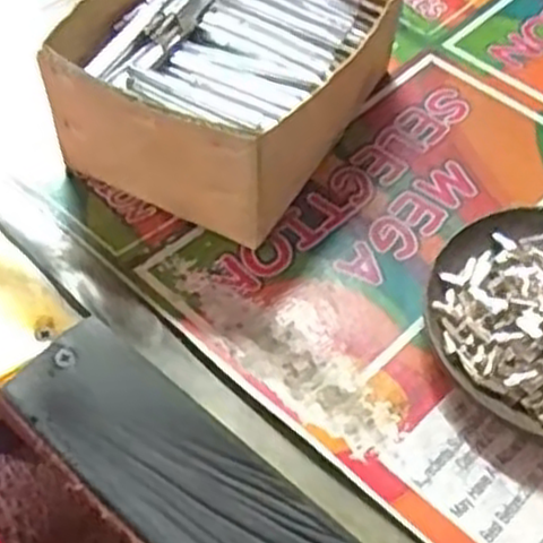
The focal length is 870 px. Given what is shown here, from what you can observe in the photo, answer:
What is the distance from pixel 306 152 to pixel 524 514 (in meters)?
0.18

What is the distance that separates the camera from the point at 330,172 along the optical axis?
1.413 ft

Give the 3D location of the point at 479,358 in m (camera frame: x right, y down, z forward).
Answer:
(0.083, 0.035, 0.347)

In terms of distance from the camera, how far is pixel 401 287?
390 mm

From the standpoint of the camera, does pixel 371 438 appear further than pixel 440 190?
No

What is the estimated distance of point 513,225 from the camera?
39.0cm

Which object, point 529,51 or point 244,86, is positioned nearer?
point 244,86

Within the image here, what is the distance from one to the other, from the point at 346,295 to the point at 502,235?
0.07m

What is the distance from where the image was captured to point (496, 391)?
0.34 metres

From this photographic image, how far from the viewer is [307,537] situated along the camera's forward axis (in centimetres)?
31.0

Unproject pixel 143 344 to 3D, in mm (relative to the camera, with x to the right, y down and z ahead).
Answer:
(-54, 31, 364)

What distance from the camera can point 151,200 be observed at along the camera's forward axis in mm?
408

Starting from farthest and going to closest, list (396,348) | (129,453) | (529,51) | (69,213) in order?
(529,51) → (69,213) → (396,348) → (129,453)

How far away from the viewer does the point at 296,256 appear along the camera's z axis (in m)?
0.40

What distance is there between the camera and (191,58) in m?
0.43

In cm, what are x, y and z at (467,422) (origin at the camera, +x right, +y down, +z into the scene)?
(7.8, 6.0, 34.7)

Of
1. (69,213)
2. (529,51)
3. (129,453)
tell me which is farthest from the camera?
(529,51)

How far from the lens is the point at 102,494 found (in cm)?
31.9

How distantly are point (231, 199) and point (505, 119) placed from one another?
0.17 meters

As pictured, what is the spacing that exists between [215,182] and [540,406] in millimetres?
159

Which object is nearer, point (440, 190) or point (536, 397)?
point (536, 397)

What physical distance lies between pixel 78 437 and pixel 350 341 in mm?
118

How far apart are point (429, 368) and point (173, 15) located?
210 mm
